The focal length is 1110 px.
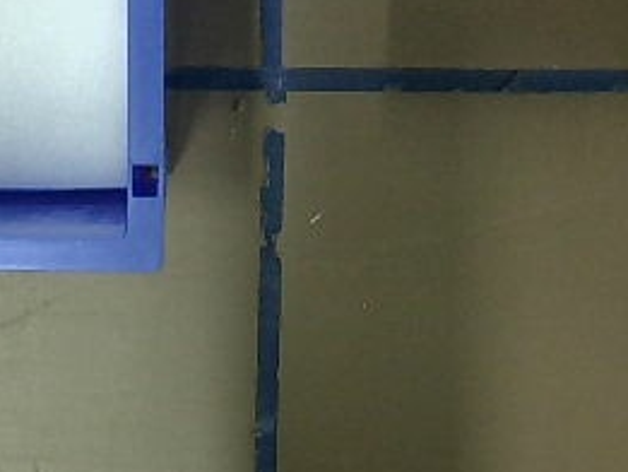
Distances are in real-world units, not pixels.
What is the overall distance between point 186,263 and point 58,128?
86mm

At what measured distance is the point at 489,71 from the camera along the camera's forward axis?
0.501 metres

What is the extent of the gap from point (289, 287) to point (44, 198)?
4.65 inches

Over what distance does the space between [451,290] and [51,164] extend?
0.186 m

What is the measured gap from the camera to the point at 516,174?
507mm

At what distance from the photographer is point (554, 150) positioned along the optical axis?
50.8cm

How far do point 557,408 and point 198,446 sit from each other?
0.540 ft

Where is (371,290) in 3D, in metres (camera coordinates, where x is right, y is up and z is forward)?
(0.026, -0.025, 0.506)

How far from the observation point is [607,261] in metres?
0.516

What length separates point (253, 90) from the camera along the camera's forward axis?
49.0cm

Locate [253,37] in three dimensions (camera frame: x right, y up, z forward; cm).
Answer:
(-2.6, 8.6, 48.8)

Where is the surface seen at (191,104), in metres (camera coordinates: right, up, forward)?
(-0.054, 0.057, 0.488)

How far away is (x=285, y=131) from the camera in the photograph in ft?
1.620

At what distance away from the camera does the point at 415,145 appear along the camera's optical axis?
50.1 centimetres

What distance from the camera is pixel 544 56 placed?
503 mm

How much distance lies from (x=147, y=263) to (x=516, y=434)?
0.237 metres

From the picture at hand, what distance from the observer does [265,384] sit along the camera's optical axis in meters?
0.506

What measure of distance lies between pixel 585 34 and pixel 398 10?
0.082 metres
